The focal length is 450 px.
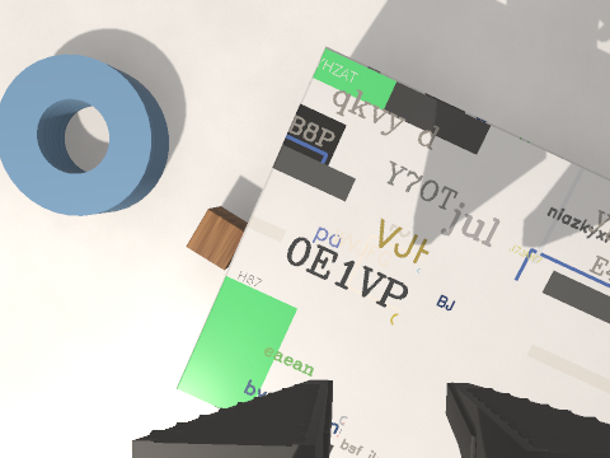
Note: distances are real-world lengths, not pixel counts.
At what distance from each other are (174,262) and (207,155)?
5.4cm

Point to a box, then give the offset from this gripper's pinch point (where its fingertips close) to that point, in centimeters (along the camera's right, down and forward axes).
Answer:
[467, 281], offset (3.5, -2.4, 4.0)

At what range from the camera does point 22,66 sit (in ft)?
0.73

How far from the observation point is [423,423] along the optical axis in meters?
0.16

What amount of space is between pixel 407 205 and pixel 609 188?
0.07 metres

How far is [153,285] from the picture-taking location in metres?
0.23

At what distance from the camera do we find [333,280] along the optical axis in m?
0.16

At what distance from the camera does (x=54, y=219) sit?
22.8 cm

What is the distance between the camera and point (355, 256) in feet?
0.51

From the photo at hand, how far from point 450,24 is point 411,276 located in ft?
0.39

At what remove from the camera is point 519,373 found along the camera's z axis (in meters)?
0.15

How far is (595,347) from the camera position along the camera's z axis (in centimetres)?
15.0

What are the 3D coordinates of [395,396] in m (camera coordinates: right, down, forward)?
(0.033, 0.060, 0.160)

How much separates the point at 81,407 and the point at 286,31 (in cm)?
21.1

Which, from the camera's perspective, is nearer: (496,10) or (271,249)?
(271,249)

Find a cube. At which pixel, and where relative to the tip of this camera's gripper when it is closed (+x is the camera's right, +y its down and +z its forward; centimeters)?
(217,235), offset (-5.9, -3.9, 8.7)

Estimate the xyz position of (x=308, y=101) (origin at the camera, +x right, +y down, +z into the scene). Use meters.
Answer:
(0.001, -0.043, 0.152)
